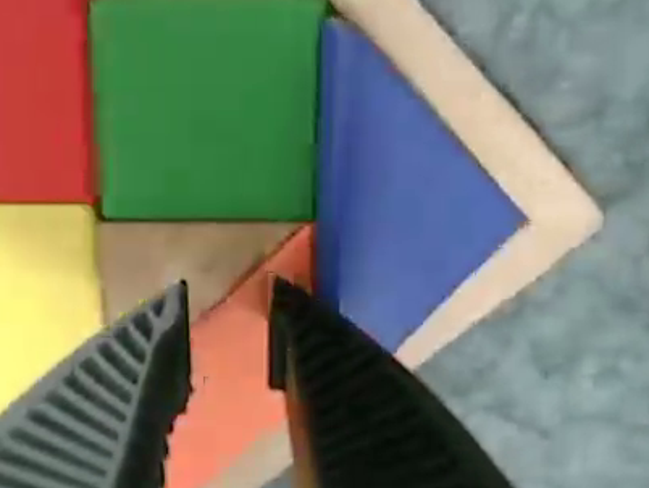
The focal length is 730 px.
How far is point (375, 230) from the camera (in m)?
0.121
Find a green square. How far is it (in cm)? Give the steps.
Pixel: (205, 76)
Endpoints: (96, 106), (315, 106)
Apparent span = 315 - 96 = 219 px
Real span: about 3.4 cm
Distance from the camera = focal length * real span / apparent span = 730 * 3.4 / 219 = 11.3 cm
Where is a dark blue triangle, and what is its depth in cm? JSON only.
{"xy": [414, 214], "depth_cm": 12.0}
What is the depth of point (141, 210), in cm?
12.0
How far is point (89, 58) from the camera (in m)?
0.112
